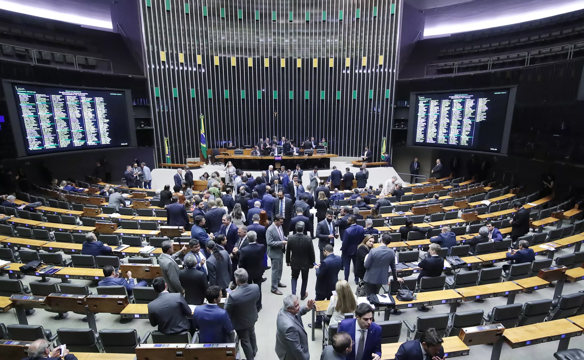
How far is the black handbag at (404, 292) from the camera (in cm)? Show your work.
Endpoints: (396, 296), (414, 296)
Physical size ≈ 25.2 cm
Size in pixels = 414 − 396 = 18 px
Focal length ≈ 300 px
Distance from the camera = focal length × physical size ÷ size in pixels = 300 × 25.2 ÷ 18 = 420.0 cm
